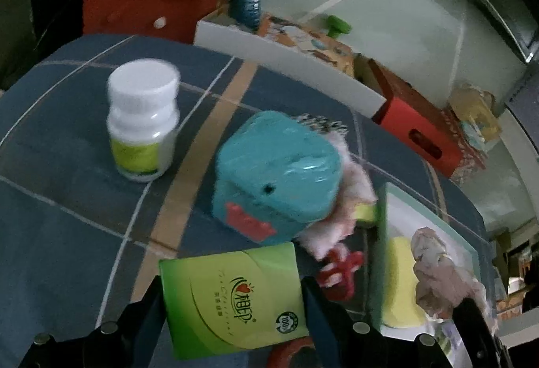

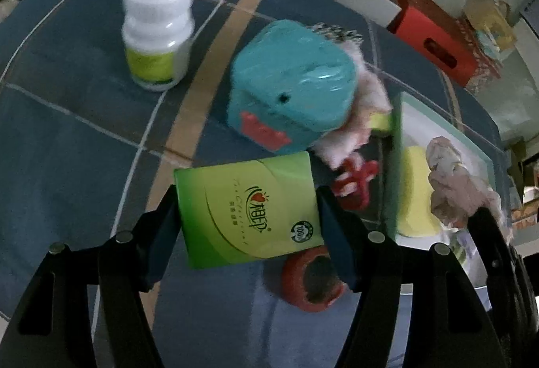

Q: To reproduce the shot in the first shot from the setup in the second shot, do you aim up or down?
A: up
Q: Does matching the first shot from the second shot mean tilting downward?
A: no
